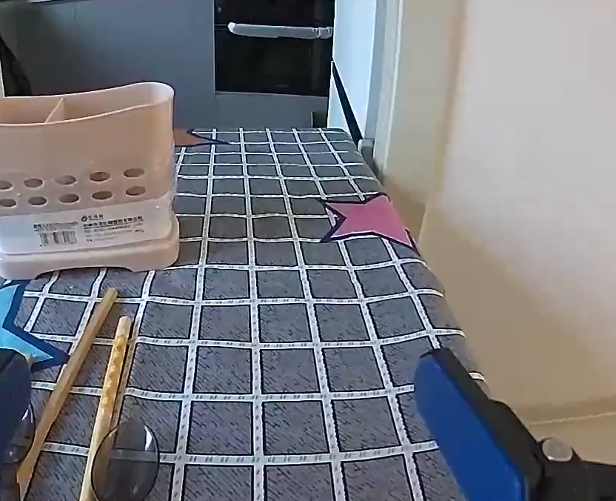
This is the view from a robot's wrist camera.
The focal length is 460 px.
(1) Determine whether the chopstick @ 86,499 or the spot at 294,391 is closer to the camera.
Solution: The chopstick @ 86,499
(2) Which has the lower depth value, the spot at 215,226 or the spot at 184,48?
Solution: The spot at 215,226
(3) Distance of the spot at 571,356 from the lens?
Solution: 73.7 cm
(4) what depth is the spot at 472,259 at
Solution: 63.2 cm
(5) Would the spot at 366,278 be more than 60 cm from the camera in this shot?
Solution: No
